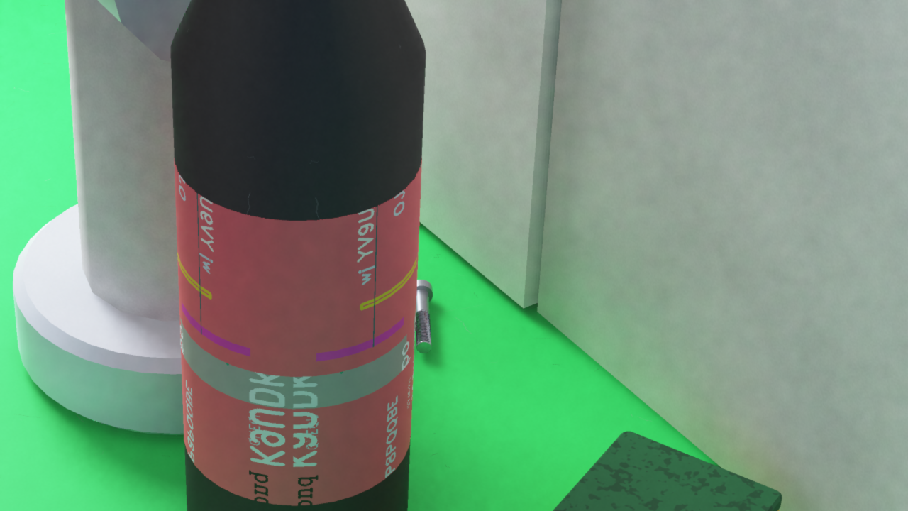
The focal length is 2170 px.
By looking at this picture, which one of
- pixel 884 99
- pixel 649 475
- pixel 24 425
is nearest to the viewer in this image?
pixel 884 99

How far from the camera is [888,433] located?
2.294ft

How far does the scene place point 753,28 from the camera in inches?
27.36

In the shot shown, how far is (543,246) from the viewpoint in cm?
84.0

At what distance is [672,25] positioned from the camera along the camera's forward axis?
2.396 feet

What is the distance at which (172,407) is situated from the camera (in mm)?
775

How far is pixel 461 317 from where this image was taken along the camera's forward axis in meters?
0.854

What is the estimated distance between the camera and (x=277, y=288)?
2.132 feet

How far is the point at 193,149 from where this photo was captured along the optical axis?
2.096 feet

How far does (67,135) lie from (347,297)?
33.4cm

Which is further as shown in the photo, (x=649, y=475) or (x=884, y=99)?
(x=649, y=475)

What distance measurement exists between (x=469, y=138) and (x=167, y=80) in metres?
0.158

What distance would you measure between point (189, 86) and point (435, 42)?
23.4cm

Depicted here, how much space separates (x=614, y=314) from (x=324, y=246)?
19.8 centimetres

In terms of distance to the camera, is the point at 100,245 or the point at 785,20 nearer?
the point at 785,20

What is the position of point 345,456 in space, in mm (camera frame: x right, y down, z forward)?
(-35, 64, 692)

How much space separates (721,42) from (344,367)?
0.165 m

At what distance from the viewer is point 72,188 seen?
3.015 ft

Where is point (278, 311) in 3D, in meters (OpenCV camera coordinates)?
(-0.053, 0.017, 0.655)

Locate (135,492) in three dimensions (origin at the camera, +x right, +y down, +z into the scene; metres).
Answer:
(-0.112, 0.083, 0.761)

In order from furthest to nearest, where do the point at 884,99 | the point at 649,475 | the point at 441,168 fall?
the point at 441,168
the point at 649,475
the point at 884,99

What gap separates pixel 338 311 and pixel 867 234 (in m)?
0.167

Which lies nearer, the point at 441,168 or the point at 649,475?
the point at 649,475
